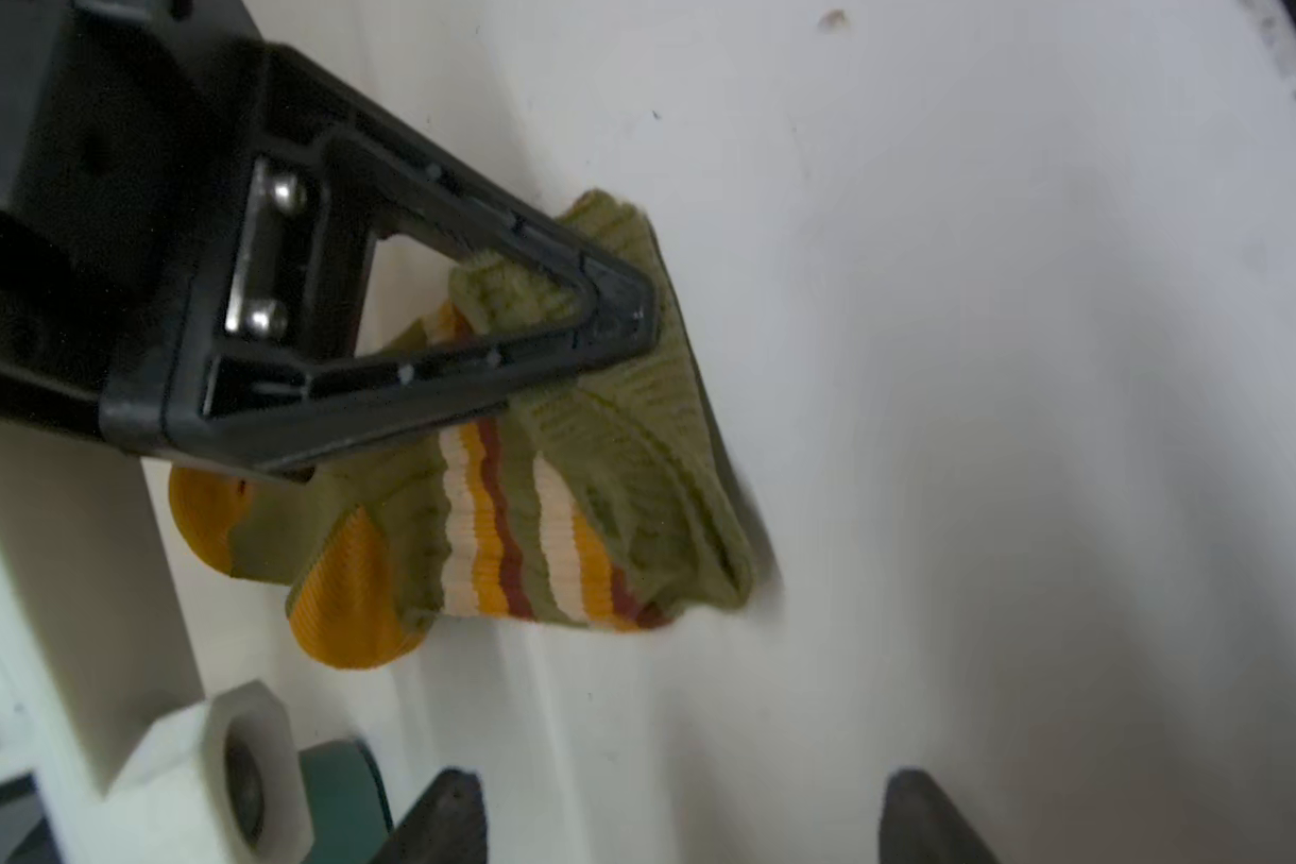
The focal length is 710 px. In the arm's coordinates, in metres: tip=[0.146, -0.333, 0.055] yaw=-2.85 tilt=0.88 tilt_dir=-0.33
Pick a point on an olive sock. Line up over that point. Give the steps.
Olive sock: at (617, 478)
Going straight down, the gripper lands at: (859, 714)
Gap right in the image ~ -0.032 m
Gap up in the image ~ 0.039 m
Image right, in the arm's axes = (cos(yaw), sin(yaw)) = (cos(-2.85), sin(-2.85)) = (-0.958, -0.287)
Image up, in the arm's axes = (-sin(yaw), cos(yaw)) = (0.287, -0.958)
Move = gap right * image right + gap up * image up = -0.032 * (-0.958, -0.287) + 0.039 * (0.287, -0.958) = (0.042, -0.028) m
New position = tip + move = (0.146, -0.333) + (0.042, -0.028) = (0.188, -0.361) m
Length of the move = sqrt(0.042**2 + (-0.028)**2) = 0.050 m
Lined up to begin with (within 0.02 m)? 0.050 >= 0.02, so no
